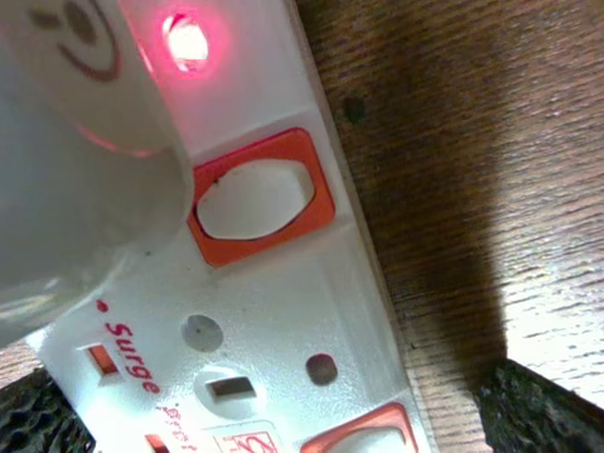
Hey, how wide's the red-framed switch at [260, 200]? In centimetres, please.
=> 1.5
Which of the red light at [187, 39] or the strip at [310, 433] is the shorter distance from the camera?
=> red light
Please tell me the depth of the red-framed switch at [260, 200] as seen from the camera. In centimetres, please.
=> 6.0
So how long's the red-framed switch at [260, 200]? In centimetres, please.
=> 2.2
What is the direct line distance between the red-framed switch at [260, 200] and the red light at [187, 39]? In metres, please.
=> 0.024
